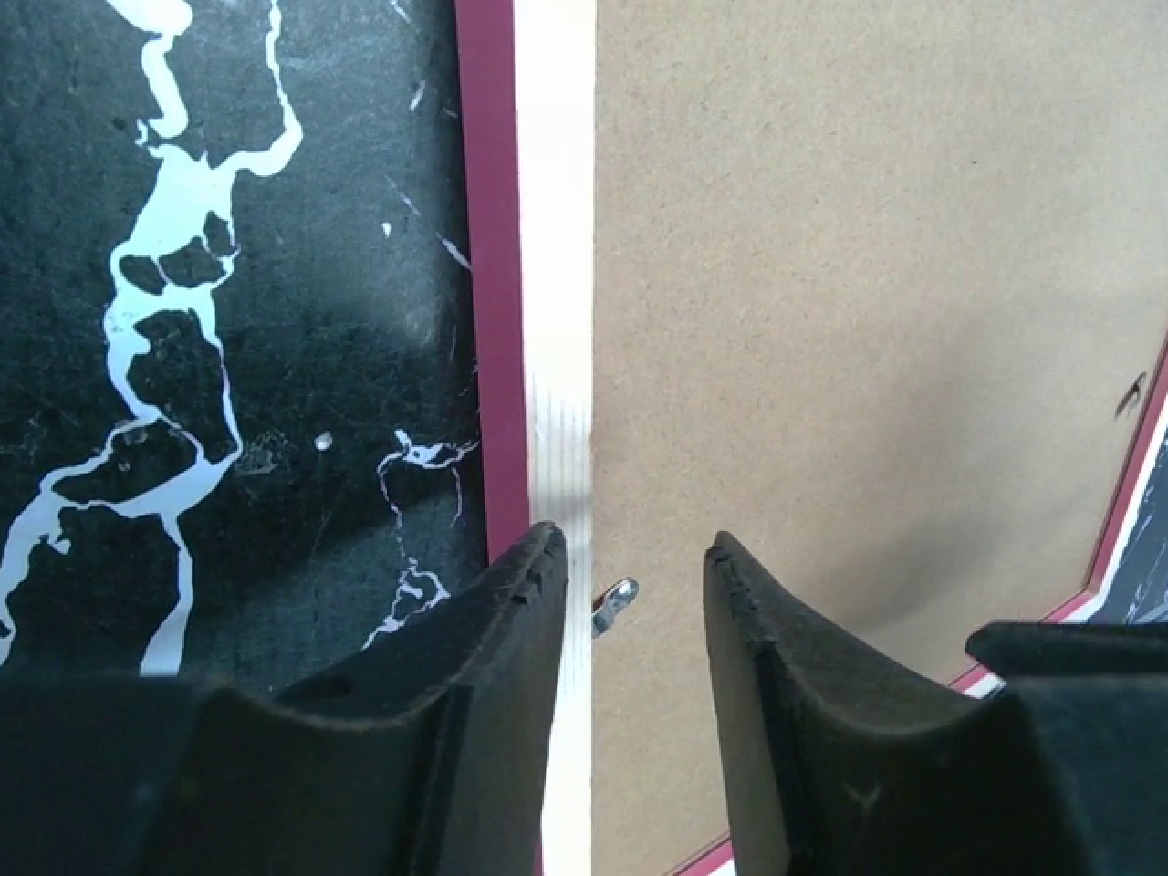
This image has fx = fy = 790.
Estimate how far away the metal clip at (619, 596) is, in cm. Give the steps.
Physical size ≈ 1.4 cm
Edge pixels: (594, 623), (636, 580)
Size in the image = √((636 - 594)² + (623 - 580)²) = 60 px
Depth = focal length · physical size / size in the image = 790 · 1.4 / 60 = 18.4 cm
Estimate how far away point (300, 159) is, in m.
0.12
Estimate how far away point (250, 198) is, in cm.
11.9
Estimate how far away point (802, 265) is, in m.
0.18
